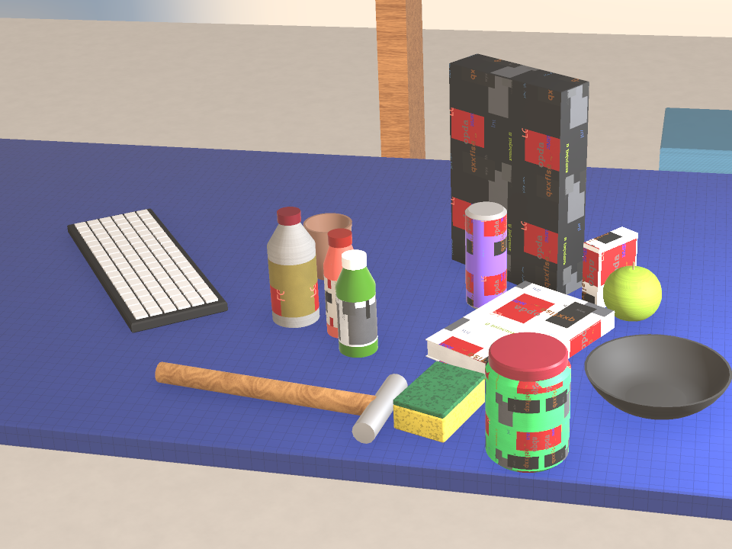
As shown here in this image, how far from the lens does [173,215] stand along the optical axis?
2.100m

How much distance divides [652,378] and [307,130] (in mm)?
3542

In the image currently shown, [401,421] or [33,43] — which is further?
[33,43]

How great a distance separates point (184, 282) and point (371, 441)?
1.511 feet

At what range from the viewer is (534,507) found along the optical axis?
289.9cm

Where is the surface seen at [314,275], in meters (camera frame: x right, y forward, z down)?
(-0.065, 1.743, 0.001)

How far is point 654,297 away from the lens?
1.702 meters

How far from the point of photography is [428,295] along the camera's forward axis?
1.823 m

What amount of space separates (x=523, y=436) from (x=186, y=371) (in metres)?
0.428

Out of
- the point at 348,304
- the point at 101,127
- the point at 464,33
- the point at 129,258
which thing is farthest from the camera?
the point at 464,33

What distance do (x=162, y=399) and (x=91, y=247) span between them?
43.0 cm

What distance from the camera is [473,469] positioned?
1.455 meters

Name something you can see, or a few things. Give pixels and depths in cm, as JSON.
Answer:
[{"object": "box", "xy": [606, 261], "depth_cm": 174.1}, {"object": "sponge", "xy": [439, 401], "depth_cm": 150.9}]

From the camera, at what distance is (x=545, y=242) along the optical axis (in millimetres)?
1773

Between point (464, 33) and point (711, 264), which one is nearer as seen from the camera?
point (711, 264)

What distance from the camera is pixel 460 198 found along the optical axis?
1.864 m

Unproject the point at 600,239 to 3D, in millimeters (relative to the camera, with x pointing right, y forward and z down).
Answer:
(299, 1749, -45)

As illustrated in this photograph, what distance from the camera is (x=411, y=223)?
2.035 m
